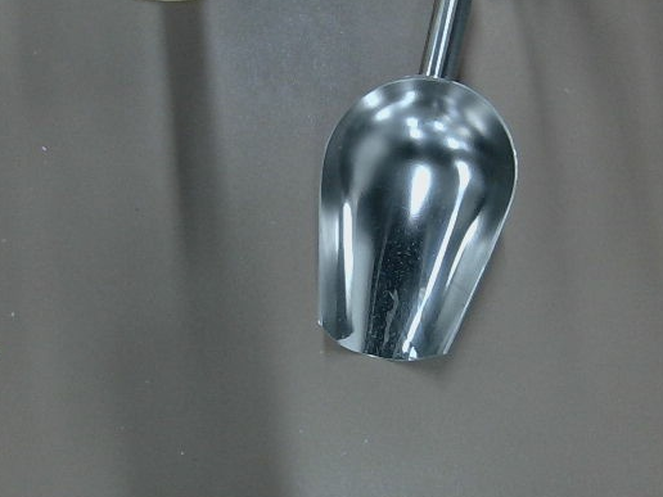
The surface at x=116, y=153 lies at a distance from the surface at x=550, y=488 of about 30.8 cm.
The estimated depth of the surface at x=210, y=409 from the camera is 33.0 cm.
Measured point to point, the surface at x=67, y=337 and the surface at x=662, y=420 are 33.5 cm apart.
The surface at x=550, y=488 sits 32.6 cm from the camera.
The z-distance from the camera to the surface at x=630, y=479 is 32.6 cm.
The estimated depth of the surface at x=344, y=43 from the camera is 34.8 cm.
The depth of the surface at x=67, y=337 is 33.3 cm.
